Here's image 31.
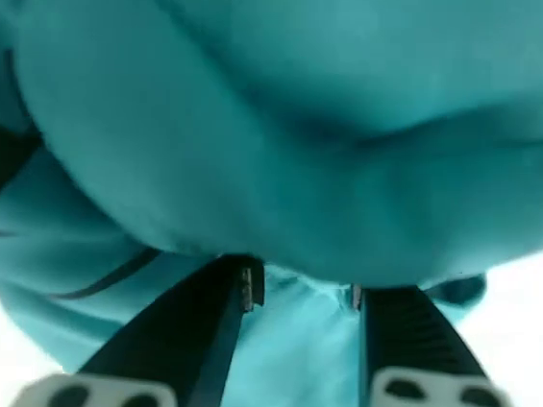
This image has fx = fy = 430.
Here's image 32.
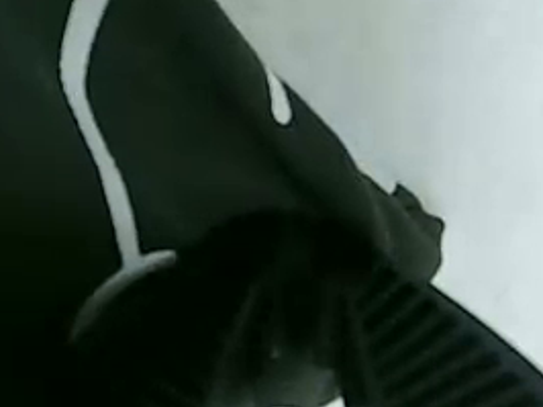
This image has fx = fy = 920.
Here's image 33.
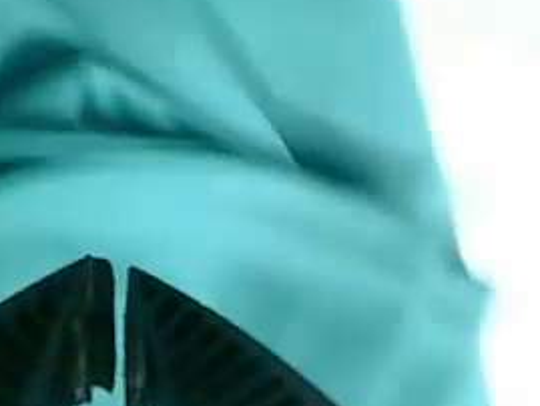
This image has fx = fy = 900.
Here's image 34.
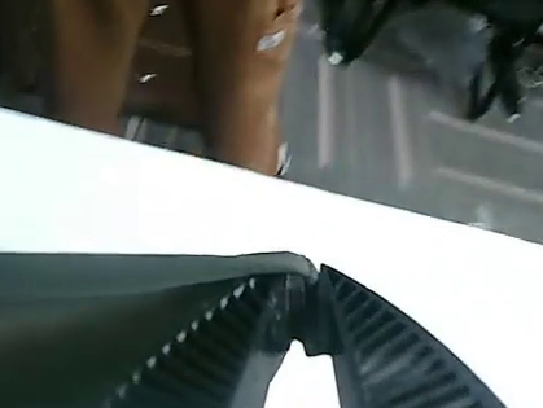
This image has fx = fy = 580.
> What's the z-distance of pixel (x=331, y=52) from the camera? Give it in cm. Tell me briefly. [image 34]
167.3 centimeters from the camera.
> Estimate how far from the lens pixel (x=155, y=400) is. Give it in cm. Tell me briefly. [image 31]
The camera is 7.4 centimeters from pixel (x=155, y=400).
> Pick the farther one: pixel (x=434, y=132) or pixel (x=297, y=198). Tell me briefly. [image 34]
Farther: pixel (x=434, y=132)
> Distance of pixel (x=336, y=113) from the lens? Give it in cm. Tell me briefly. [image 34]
Depth: 151.4 centimeters.
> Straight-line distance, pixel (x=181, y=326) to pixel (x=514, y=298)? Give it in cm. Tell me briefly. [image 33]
About 13.1 centimeters apart.
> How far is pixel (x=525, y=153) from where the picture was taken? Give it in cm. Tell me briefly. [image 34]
Pixel (x=525, y=153) sits about 162.2 centimeters away.
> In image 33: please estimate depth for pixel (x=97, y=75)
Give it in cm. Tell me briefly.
18.2 centimeters, roughly.
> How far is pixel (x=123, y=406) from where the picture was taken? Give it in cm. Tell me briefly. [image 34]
Maybe 9.1 centimeters.
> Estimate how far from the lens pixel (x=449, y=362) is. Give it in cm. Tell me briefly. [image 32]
I'd say 10.2 centimeters.
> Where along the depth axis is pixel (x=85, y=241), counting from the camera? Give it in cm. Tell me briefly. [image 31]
Close to 13.2 centimeters.
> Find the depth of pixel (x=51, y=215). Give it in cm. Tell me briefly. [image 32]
Around 12.3 centimeters.
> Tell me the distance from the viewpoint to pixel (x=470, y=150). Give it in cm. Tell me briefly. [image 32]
It's 13.0 centimeters away.
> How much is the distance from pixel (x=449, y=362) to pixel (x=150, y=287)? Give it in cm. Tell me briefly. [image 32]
roughly 3.9 centimeters
